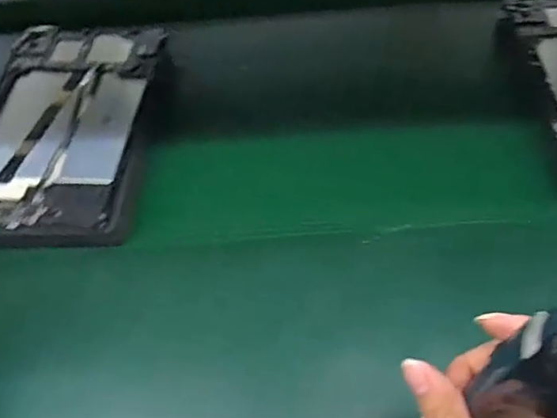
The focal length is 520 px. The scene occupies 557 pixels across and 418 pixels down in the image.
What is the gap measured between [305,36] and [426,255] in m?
0.33

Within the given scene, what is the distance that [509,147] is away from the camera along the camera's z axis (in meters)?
0.45

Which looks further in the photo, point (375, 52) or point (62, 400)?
point (375, 52)

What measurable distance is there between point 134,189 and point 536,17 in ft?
1.38

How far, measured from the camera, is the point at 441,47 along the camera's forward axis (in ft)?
1.99

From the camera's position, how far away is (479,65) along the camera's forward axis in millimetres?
580

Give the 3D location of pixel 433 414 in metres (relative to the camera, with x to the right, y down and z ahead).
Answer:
(0.070, 0.093, 0.222)

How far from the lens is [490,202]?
44.2cm

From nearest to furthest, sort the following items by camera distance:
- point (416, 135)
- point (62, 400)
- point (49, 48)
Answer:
point (62, 400)
point (416, 135)
point (49, 48)

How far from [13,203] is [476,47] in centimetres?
48.8

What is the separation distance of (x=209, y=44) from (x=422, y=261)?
368 mm

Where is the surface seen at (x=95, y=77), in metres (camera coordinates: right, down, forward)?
(-0.172, -0.123, 0.544)

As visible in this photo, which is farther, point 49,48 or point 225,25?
point 225,25

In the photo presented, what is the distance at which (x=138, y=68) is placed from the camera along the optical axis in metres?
0.54

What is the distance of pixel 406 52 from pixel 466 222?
27.2cm

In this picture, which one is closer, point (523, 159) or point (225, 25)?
point (523, 159)

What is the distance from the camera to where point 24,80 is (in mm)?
548

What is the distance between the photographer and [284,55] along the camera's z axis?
659 millimetres

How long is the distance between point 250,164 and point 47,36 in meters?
0.25

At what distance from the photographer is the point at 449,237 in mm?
445

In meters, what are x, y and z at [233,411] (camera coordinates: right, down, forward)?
(-0.039, 0.186, 0.471)

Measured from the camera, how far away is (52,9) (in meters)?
0.77

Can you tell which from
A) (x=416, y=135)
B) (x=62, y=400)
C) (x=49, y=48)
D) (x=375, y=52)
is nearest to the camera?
(x=62, y=400)
